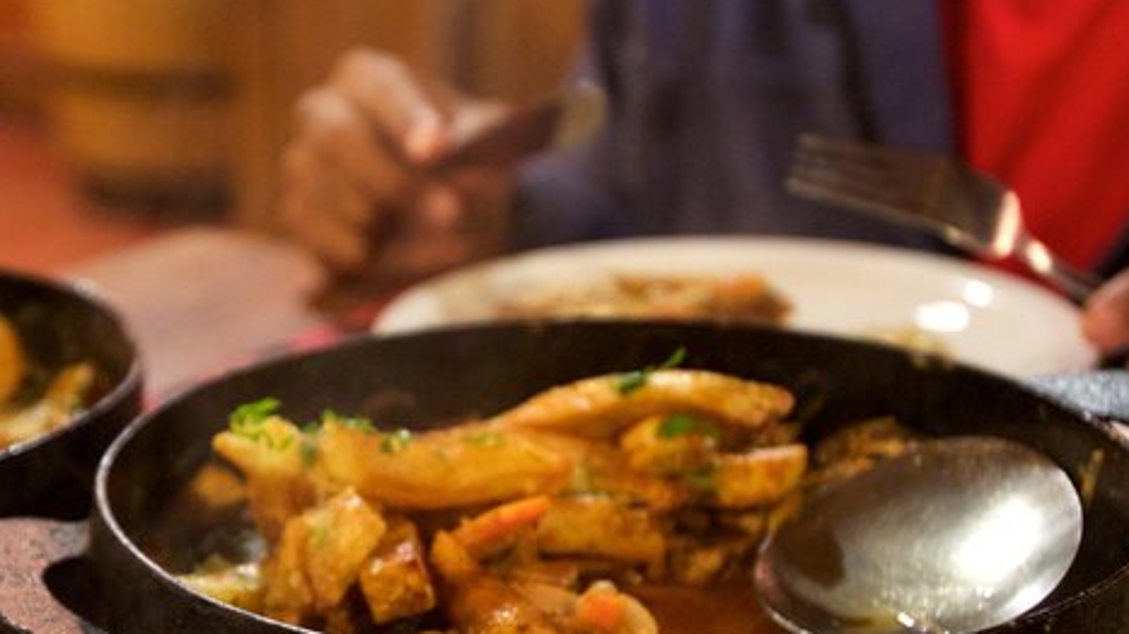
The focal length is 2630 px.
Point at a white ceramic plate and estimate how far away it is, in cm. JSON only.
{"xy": [806, 286], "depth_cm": 97.0}
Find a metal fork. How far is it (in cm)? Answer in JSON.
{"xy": [931, 202], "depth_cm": 90.1}
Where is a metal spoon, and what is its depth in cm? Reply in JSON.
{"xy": [806, 579], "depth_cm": 65.8}
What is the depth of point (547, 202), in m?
1.190
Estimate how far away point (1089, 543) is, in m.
0.642
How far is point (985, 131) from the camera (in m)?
1.154
